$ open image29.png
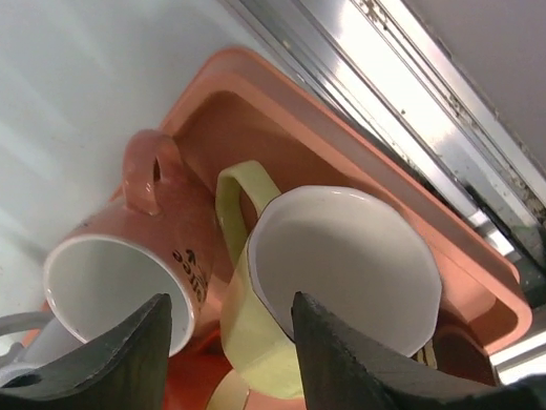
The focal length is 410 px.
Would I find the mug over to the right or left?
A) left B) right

A

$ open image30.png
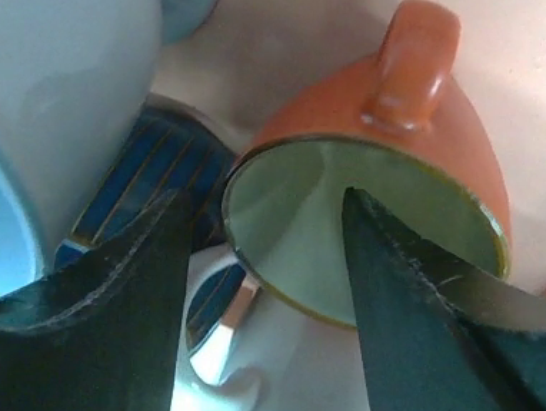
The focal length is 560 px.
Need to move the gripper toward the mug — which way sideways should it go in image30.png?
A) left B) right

B

